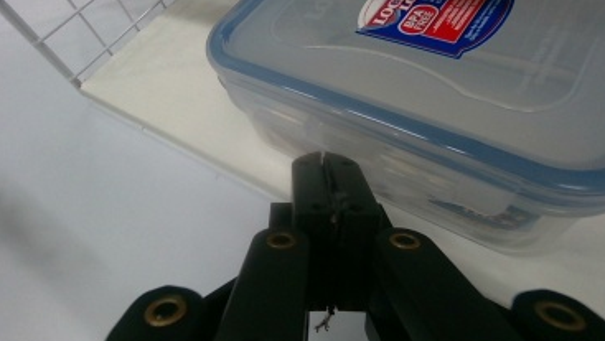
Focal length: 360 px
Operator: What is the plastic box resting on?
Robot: A white shelf
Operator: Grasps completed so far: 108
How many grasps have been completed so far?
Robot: 108 grasps
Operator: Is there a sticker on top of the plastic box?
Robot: Yes, there is a sticker on top of it.
Operator: Does the blue-rimmed lid near (450, 94) lie beyond 4 centimeters of the camera?
Robot: yes
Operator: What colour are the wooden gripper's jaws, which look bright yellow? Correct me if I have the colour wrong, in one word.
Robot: Black
